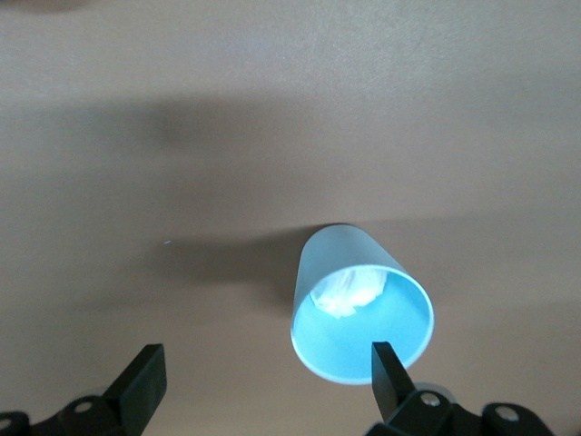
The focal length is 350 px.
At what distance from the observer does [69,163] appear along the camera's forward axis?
22.4 cm

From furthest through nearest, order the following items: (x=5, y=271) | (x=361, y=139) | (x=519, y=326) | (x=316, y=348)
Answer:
(x=519, y=326), (x=5, y=271), (x=361, y=139), (x=316, y=348)

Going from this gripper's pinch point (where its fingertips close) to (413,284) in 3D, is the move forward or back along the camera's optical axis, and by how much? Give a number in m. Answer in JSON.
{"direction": "forward", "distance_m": 0.038}

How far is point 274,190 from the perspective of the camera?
23.6 centimetres

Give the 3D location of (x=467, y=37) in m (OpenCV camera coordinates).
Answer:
(0.103, -0.107, 0.205)

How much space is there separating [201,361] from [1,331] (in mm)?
155

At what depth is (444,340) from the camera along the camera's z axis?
0.290m

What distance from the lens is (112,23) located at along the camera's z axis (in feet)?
0.643

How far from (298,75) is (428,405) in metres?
0.181

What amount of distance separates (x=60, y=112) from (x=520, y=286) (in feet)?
1.139

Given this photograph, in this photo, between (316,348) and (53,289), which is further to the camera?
(53,289)

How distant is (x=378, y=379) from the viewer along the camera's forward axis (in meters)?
0.135

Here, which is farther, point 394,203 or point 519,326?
point 519,326

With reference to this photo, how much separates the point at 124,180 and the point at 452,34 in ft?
0.728

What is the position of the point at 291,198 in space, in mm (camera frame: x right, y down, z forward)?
(-1, -14, 239)

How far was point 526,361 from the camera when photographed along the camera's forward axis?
303mm

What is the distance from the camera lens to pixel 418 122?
22.3cm

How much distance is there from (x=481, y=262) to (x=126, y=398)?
248 mm

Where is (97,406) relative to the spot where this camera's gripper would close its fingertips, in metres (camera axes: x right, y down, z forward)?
(-0.047, -0.004, -0.061)

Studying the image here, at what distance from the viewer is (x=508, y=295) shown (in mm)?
276

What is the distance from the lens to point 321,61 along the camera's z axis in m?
0.208

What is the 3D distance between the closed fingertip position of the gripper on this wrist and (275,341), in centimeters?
12.7

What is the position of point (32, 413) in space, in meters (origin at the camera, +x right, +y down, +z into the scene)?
(-0.227, 0.169, 0.303)

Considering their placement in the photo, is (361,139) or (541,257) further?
(541,257)

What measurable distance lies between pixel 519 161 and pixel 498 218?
42mm

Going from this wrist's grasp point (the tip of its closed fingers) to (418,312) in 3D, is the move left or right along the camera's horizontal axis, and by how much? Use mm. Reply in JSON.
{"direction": "right", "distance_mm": 82}

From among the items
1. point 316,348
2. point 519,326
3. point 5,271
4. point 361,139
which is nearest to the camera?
point 316,348
